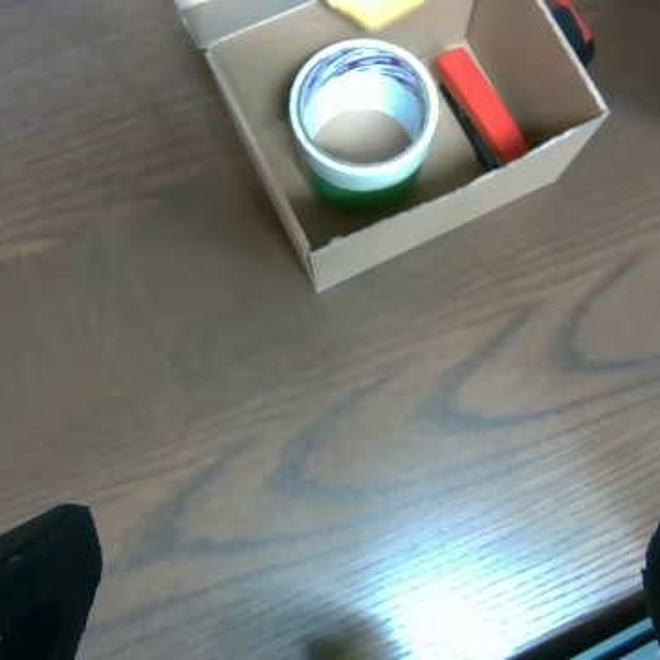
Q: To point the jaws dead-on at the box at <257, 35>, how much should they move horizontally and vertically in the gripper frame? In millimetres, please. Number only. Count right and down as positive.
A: (-65, -74)
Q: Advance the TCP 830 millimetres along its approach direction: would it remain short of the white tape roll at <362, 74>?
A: No
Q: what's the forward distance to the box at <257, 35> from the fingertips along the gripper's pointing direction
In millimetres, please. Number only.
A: 317
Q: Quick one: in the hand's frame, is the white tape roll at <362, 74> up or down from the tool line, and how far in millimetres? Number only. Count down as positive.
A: -52
